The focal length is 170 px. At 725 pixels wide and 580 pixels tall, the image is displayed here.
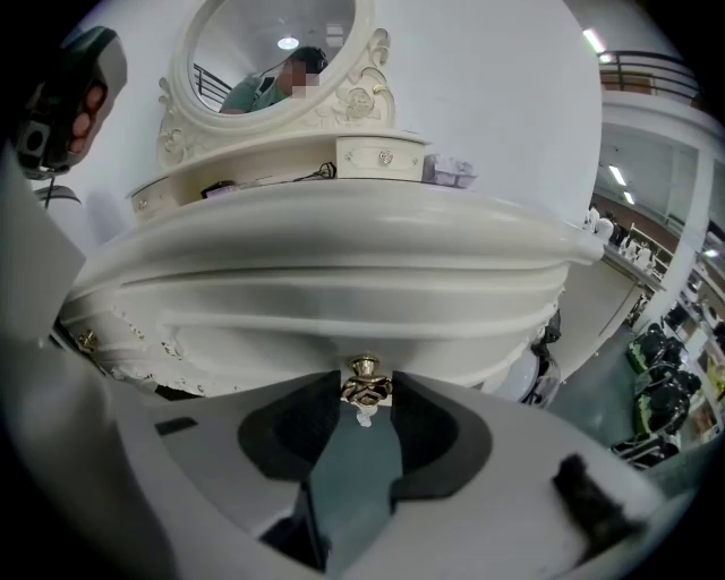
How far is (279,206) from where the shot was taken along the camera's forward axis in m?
0.065

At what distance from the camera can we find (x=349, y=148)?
260 mm

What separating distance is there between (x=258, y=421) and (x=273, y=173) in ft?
1.472

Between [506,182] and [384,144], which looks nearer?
[384,144]

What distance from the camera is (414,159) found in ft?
0.923

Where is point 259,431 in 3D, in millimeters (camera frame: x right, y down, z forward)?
(-37, 50, 44)

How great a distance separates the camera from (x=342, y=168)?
0.928ft

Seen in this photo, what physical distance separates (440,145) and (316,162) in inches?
12.94

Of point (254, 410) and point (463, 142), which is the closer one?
point (254, 410)

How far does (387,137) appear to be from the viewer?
24.7 centimetres

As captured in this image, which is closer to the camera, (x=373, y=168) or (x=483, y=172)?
(x=373, y=168)

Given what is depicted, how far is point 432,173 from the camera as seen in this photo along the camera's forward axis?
0.946 ft

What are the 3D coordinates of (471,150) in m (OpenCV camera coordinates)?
(0.311, -0.411, 0.370)

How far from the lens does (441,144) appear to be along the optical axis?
355mm

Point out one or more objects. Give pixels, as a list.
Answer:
- drawer (340, 323)

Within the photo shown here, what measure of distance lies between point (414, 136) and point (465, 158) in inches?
10.23

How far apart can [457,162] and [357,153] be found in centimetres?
20.3

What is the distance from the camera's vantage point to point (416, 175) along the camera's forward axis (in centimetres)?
30.3
